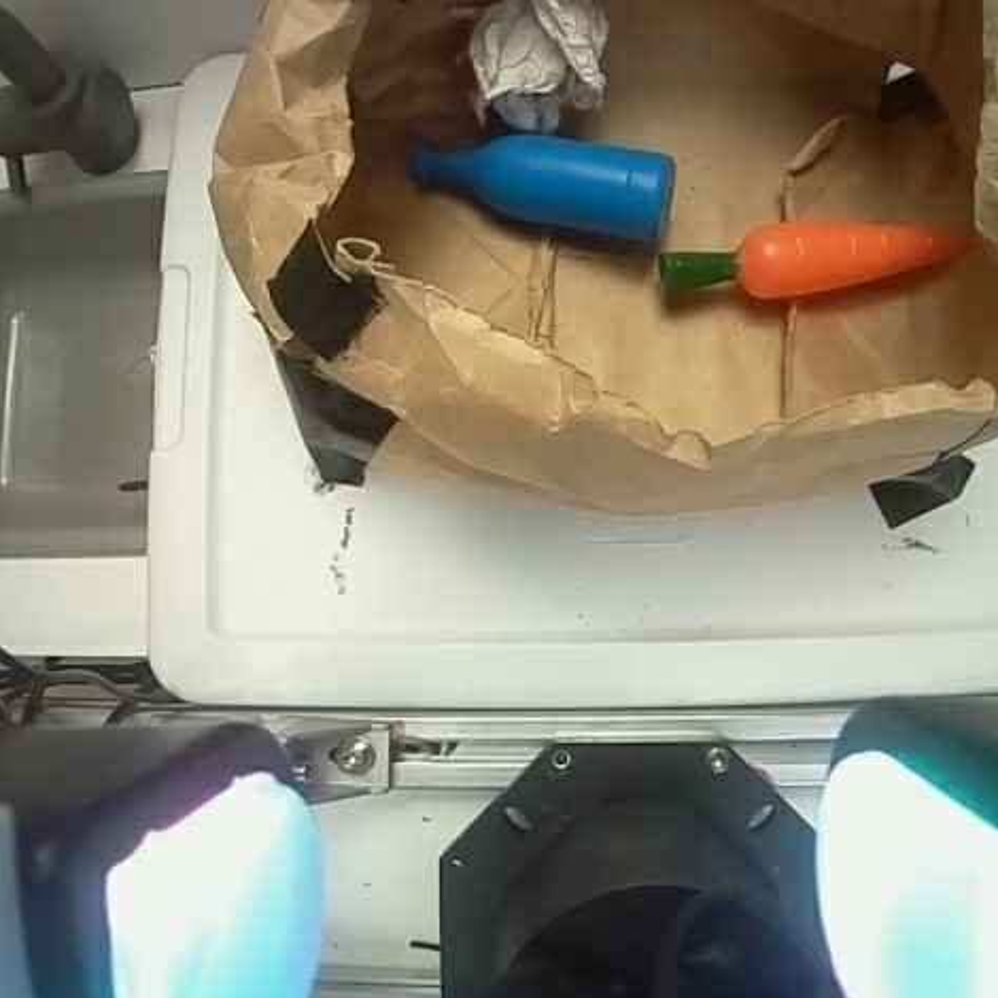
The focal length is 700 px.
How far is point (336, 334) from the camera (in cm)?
17.9
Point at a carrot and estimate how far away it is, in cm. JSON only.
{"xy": [841, 262], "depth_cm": 27.1}
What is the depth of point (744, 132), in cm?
30.2
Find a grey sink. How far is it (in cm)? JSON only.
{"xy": [24, 383], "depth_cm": 37.0}
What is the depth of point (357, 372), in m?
0.186
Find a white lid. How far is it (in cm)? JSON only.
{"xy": [618, 606], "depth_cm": 28.7}
